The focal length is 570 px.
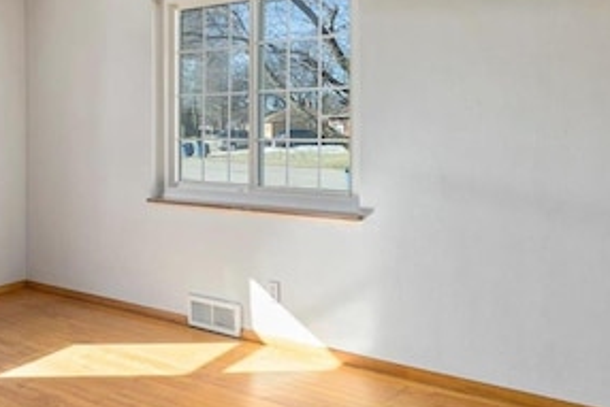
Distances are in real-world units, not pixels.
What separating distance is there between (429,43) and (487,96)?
0.39 meters

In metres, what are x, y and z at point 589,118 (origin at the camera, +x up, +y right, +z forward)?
(0.38, 1.23, 2.43)

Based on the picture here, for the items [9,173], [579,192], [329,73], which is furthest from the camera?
[9,173]

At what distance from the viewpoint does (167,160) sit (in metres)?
4.00

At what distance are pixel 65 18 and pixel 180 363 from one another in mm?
2700

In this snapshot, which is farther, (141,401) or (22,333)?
(22,333)

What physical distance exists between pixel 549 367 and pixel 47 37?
404cm

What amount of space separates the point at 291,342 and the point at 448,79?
5.69ft

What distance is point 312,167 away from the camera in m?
3.39

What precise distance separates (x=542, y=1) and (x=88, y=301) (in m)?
3.61

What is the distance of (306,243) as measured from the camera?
3.32 m

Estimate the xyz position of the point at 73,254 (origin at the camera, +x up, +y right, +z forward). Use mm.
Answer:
(-354, -1728, 4418)

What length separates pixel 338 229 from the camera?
3189 millimetres

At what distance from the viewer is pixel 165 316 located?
3.96 meters

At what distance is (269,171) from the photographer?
3.59 meters

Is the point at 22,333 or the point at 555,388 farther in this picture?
the point at 22,333

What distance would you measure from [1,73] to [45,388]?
2.57m

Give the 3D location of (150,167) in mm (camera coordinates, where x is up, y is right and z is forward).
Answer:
(269, -1055, 3949)

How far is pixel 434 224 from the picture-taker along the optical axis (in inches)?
113

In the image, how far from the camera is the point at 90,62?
4.12 meters

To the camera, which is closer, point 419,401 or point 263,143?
point 419,401

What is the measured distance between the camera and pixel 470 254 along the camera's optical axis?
2.79 metres

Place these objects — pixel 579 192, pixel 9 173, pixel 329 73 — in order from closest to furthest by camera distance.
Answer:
pixel 579 192
pixel 329 73
pixel 9 173
